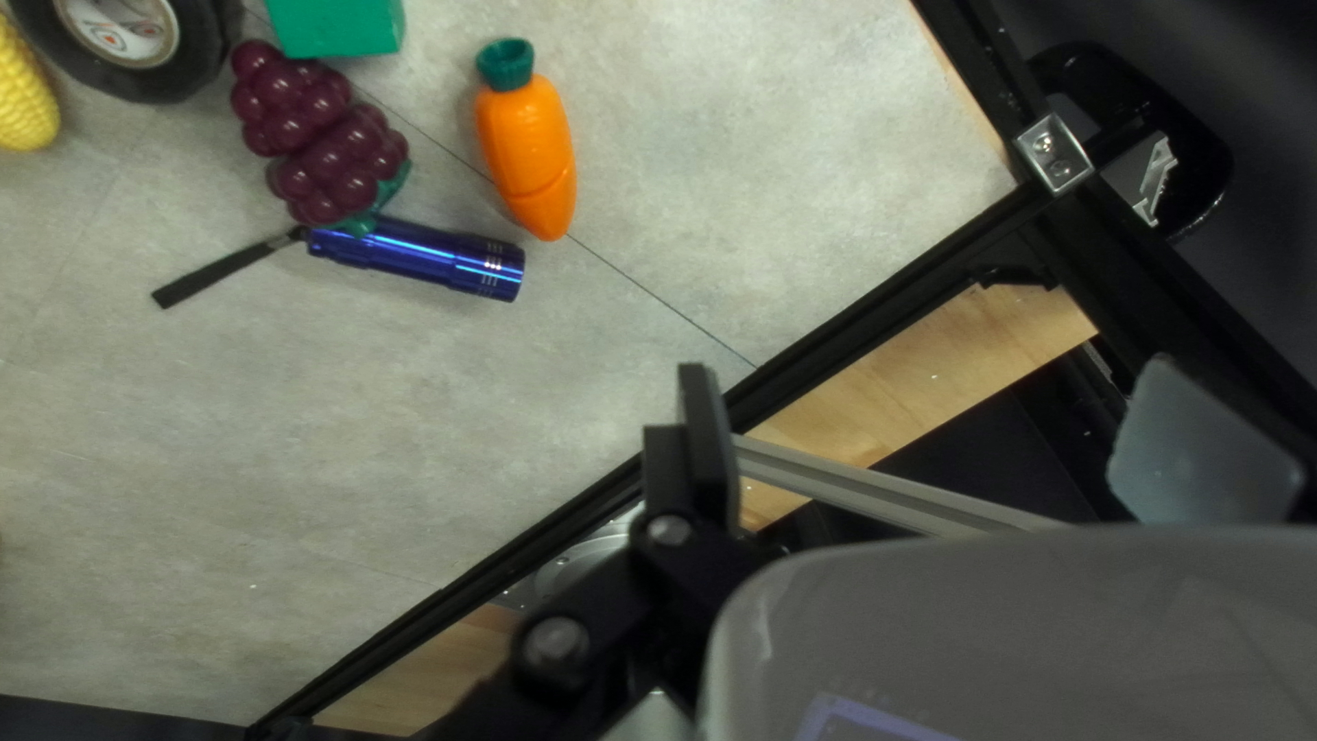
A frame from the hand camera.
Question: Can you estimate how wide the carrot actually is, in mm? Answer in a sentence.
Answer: Side to side, the width of the carrot is about 33 mm.

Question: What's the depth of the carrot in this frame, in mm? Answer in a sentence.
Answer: Seen from the camera, the carrot lies at a depth of 271 mm.

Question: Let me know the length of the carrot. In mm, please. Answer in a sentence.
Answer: The actual length of the carrot is close to 79 mm.

